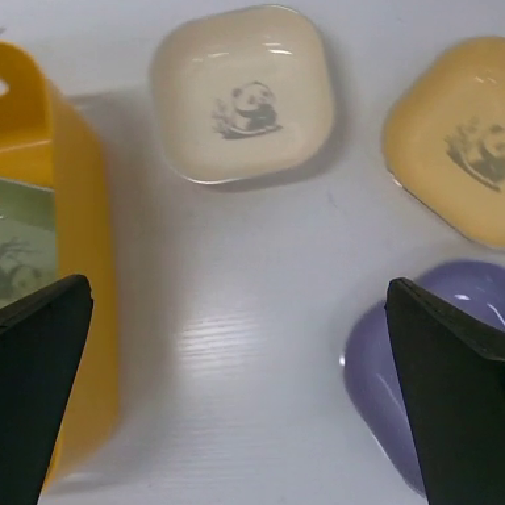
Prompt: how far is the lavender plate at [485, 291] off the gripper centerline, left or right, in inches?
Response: 6.7in right to line up with the lavender plate at [485, 291].

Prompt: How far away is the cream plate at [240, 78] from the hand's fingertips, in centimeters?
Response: 32.8cm.

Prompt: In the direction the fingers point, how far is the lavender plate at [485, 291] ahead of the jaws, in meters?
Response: About 0.121m, forward only.

